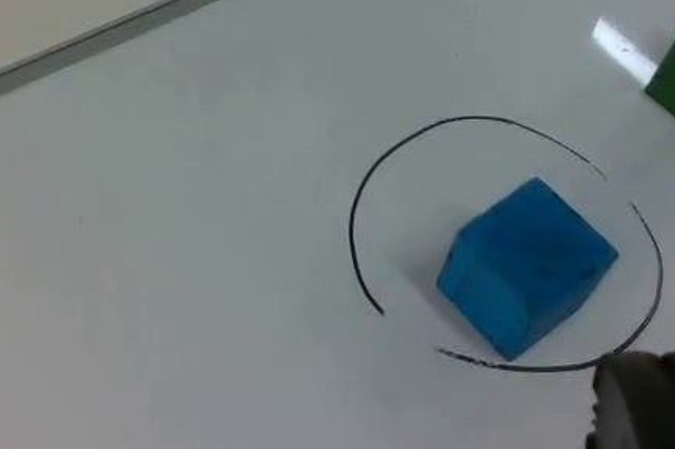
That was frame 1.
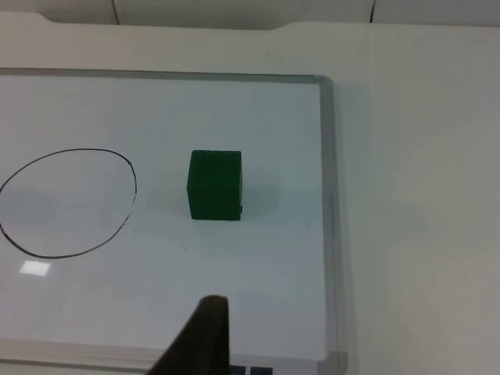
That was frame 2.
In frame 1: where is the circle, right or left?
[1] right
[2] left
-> [1] right
